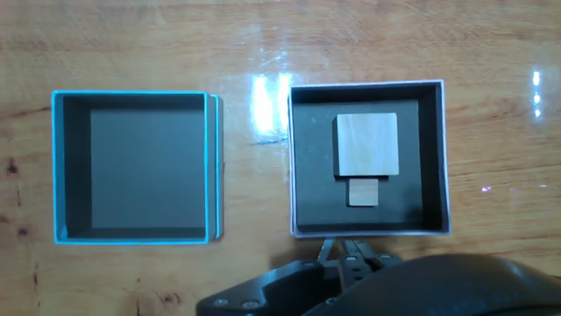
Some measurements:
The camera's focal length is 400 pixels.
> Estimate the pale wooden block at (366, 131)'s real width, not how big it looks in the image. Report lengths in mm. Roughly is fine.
57 mm
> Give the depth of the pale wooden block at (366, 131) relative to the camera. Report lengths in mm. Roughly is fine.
383 mm
